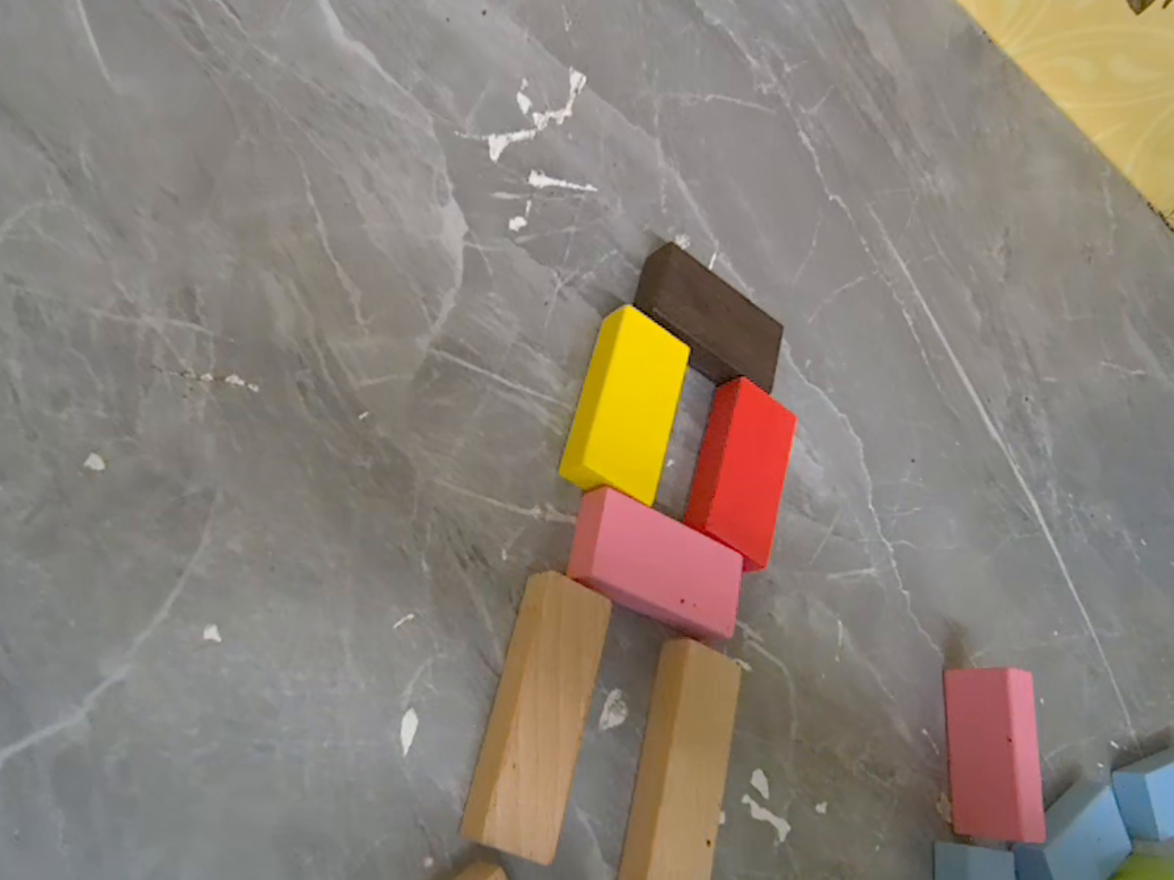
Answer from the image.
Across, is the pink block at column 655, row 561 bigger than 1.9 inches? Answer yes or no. No.
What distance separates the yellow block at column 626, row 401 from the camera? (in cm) 29.4
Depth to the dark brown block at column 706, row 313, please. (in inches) 12.7
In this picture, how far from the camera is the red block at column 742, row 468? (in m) 0.315
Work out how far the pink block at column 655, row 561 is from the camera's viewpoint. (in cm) 28.6
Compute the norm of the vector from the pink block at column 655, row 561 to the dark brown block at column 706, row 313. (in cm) 9.3
